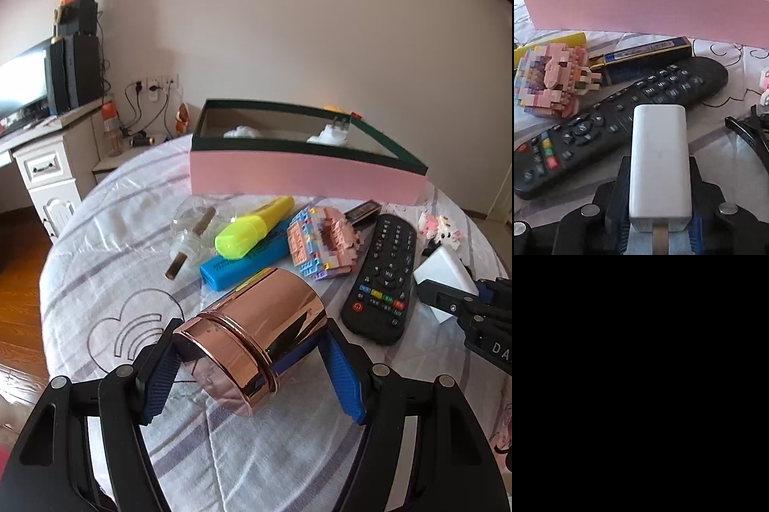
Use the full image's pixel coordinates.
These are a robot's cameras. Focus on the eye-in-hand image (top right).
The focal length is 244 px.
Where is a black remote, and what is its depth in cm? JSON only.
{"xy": [618, 121], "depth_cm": 13.4}
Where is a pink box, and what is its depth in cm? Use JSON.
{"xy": [666, 15], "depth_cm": 19.5}
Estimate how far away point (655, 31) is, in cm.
21.0
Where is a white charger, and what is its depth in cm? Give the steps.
Pixel: (658, 165)
Opposite edges: (629, 183), (690, 183)
Apparent size = 690 - 629 = 61 px
Physical size ~ 2.2 cm
Distance = focal length * physical size / apparent size = 244 * 2.2 / 61 = 8.8 cm
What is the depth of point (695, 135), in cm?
13.7
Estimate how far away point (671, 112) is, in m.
0.104
